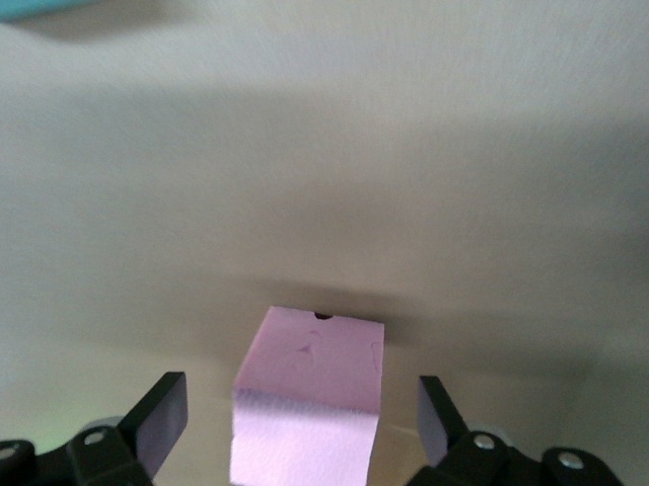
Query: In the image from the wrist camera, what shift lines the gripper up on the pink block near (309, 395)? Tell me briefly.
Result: Jog 0.3 centimeters right and 0.5 centimeters up.
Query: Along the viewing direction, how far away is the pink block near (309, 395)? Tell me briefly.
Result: About 15.4 centimeters.
